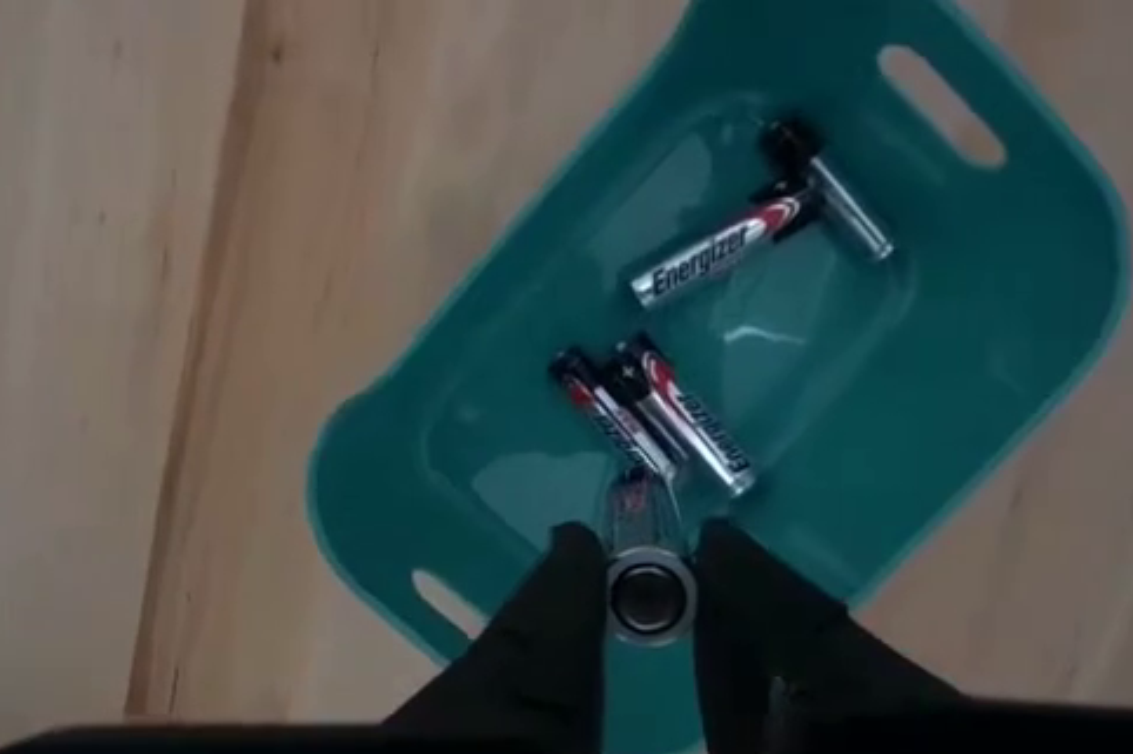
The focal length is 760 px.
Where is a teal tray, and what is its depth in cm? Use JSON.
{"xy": [880, 372], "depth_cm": 20.0}
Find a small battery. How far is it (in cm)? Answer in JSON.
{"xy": [666, 402], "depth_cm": 19.5}
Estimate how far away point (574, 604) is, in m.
0.078
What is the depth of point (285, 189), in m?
0.194
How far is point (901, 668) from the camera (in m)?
0.064
